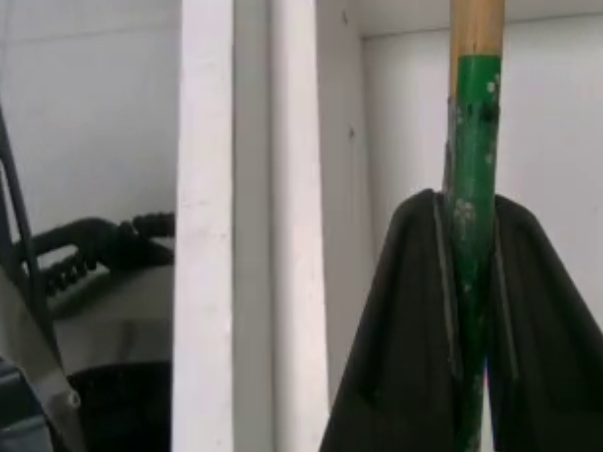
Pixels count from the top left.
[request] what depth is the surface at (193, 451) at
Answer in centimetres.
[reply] about 17.8 cm
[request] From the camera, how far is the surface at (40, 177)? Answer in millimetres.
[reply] about 915 mm
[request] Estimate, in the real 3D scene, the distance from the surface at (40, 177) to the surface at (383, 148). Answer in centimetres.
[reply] about 66.7 cm
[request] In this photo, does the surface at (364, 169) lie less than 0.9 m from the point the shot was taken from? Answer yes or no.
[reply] yes
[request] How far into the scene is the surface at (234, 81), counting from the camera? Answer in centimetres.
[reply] about 21.4 cm
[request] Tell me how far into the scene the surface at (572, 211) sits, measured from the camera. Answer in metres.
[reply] about 0.335 m
